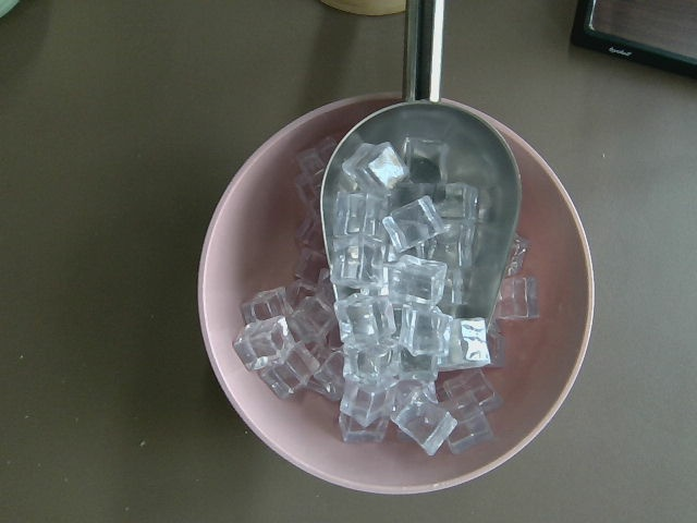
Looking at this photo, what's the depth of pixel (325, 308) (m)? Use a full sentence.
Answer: The camera is separated from pixel (325, 308) by 0.289 m.
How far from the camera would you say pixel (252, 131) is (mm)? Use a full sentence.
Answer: The estimated depth of pixel (252, 131) from the camera is 347 mm.
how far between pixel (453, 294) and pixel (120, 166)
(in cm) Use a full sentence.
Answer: Between pixel (453, 294) and pixel (120, 166), the distance is 23.7 cm.
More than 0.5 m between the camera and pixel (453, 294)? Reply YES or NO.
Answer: NO
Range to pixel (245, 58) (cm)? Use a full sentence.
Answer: Looking through the camera, pixel (245, 58) is about 34.9 cm away.
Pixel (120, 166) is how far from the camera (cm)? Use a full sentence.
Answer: Pixel (120, 166) lies at roughly 34.0 cm from the camera.
